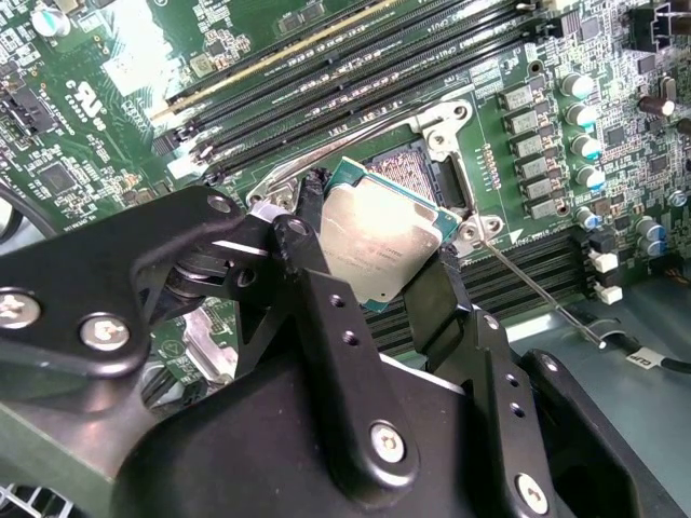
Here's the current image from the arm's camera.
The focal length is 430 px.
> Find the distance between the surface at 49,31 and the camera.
Roughly 148 millimeters.
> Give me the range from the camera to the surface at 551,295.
About 220 millimeters.
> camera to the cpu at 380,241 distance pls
Its depth is about 144 millimeters.
